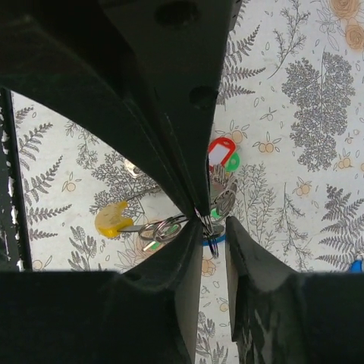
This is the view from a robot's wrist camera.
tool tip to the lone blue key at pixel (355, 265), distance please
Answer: 25.7 cm
